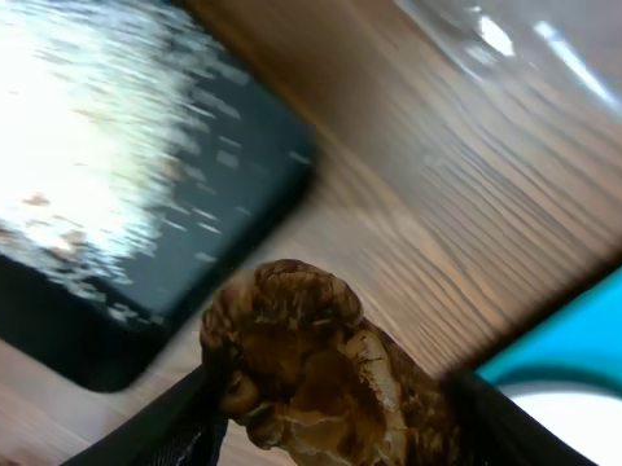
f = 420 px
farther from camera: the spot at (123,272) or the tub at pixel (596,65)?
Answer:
the spot at (123,272)
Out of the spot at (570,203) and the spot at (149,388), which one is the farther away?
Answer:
the spot at (149,388)
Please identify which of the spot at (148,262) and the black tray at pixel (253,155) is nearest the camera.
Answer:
the black tray at pixel (253,155)
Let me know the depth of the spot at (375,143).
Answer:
0.198 meters
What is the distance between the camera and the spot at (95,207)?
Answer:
0.224 meters
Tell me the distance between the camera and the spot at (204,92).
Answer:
0.194 meters
